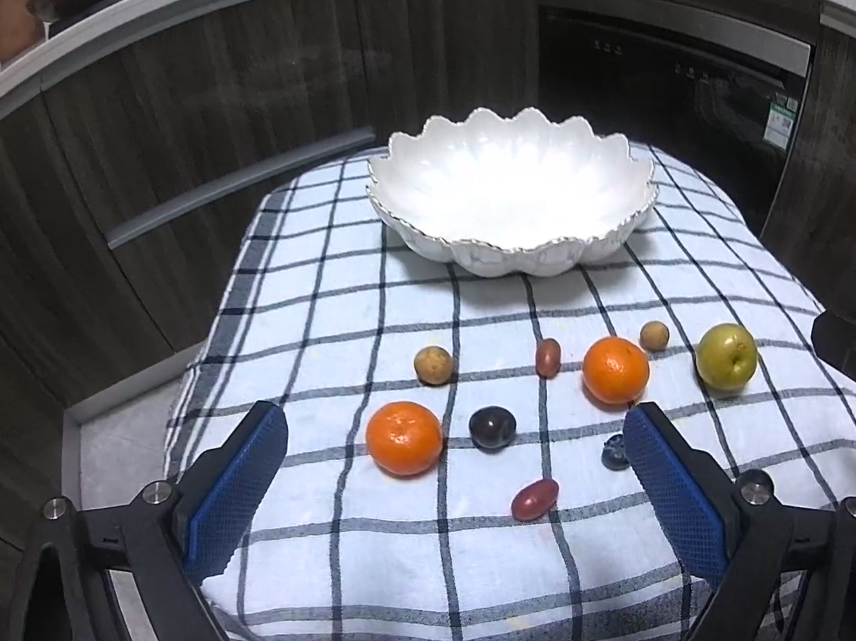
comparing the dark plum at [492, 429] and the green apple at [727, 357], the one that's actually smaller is the dark plum.
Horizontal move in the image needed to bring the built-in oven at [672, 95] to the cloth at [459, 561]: left.
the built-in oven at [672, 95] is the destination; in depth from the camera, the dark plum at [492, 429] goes farther
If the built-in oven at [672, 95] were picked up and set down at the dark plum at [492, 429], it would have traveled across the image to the left.
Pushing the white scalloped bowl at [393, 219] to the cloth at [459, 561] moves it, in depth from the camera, closer
